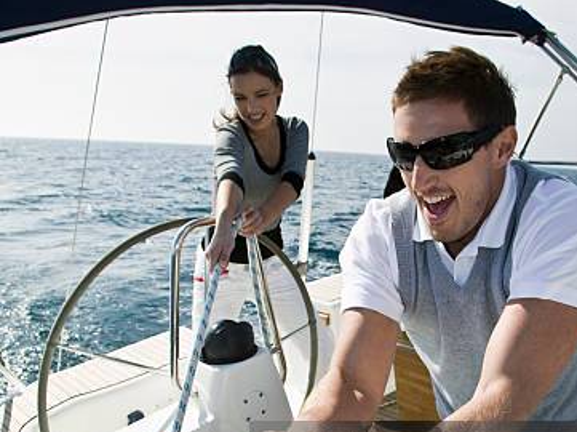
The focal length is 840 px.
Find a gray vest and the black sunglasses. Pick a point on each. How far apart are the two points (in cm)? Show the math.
Gray vest: at (478, 314), depth ≈ 131.8 cm
Black sunglasses: at (441, 149), depth ≈ 124.2 cm
Offset across the image ≈ 25.4 cm
Depth offset = 131.8 - 124.2 = 7.6 cm
Straight-line distance = √(offset across the image² + depth offset²) = √(25.4² + 7.6²) = 26.5 cm
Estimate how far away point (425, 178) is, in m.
1.26
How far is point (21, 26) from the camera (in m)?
0.98
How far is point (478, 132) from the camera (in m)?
1.25
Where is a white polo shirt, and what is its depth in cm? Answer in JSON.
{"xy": [537, 248], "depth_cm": 122.9}
